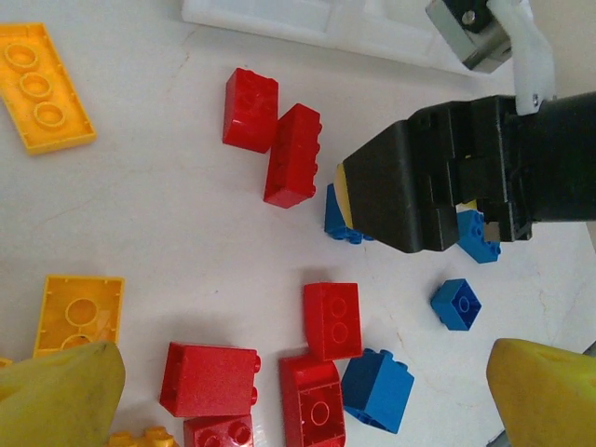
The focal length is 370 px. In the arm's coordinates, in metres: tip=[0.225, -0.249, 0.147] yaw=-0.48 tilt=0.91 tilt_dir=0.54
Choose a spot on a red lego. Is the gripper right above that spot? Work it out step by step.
Red lego: pixel (208, 379)
Going straight down, the gripper lands at: (185, 347)
Gap right in the image ≈ 0.012 m
Gap up in the image ≈ -0.015 m
Image right, in the arm's axes = (cos(yaw), sin(yaw)) = (cos(-0.48), sin(-0.48)) = (0.887, -0.462)
Image up, in the arm's axes = (-sin(yaw), cos(yaw)) = (0.462, 0.887)
Move = gap right · image right + gap up · image up = 0.012 · (0.887, -0.462) + (-0.015) · (0.462, 0.887) = (0.004, -0.019) m
Target = tip + move = (0.225, -0.249) + (0.004, -0.019) = (0.229, -0.268) m
Length of the move = √(0.004² + (-0.019)²) = 0.019 m
Lined up (within 0.02 m)? 0.019 < 0.02, so yes
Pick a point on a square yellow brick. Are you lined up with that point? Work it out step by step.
Square yellow brick: pixel (81, 306)
Going straight down, the gripper lands at: (185, 347)
Gap right in the image ≈ -0.045 m
Gap up in the image ≈ 0.018 m
Image right, in the arm's axes = (cos(yaw), sin(yaw)) = (cos(-0.48), sin(-0.48)) = (0.887, -0.462)
Image up, in the arm's axes = (-sin(yaw), cos(yaw)) = (0.462, 0.887)
Move = gap right · image right + gap up · image up = -0.045 · (0.887, -0.462) + 0.018 · (0.462, 0.887) = (-0.032, 0.037) m
Target = tip + move = (0.225, -0.249) + (-0.032, 0.037) = (0.193, -0.212) m
Length of the move = √((-0.032)² + 0.037²) = 0.049 m
Lined up (within 0.02 m)? 0.049 ≥ 0.02, so no
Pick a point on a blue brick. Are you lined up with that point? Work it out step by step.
Blue brick: pixel (377, 382)
Going straight down, the gripper lands at: (185, 347)
Gap right in the image ≈ 0.123 m
Gap up in the image ≈ -0.024 m
Image right, in the arm's axes = (cos(yaw), sin(yaw)) = (cos(-0.48), sin(-0.48)) = (0.887, -0.462)
Image up, in the arm's axes = (-sin(yaw), cos(yaw)) = (0.462, 0.887)
Move = gap right · image right + gap up · image up = 0.123 · (0.887, -0.462) + (-0.024) · (0.462, 0.887) = (0.098, -0.078) m
Target = tip + move = (0.225, -0.249) + (0.098, -0.078) = (0.323, -0.327) m
Length of the move = √(0.098² + (-0.078)²) = 0.125 m
Lined up (within 0.02 m)? 0.125 ≥ 0.02, so no
